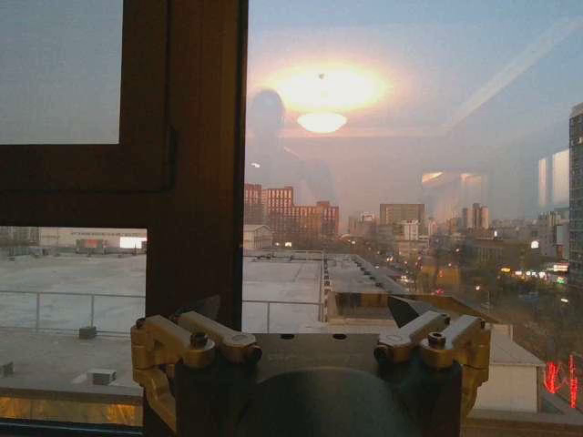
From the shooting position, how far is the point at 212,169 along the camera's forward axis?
1.654 ft

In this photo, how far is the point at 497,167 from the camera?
55.7cm

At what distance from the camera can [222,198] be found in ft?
1.660

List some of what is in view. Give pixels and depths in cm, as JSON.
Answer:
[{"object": "wooden mullion", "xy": [196, 155], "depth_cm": 50.5}]

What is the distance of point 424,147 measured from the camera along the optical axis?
55.6 centimetres

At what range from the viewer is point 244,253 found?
1.853ft

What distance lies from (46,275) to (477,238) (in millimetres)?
690

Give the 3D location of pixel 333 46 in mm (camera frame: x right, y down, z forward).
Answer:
(69, -265, 543)

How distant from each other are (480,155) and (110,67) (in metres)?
0.576

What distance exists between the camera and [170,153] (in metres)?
0.505

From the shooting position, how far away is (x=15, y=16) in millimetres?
529

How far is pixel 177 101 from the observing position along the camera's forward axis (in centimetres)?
50.5

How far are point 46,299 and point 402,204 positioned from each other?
1.922 ft

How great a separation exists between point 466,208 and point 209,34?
0.464 meters

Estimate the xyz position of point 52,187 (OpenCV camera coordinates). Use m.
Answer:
(-0.348, -0.049, 0.523)
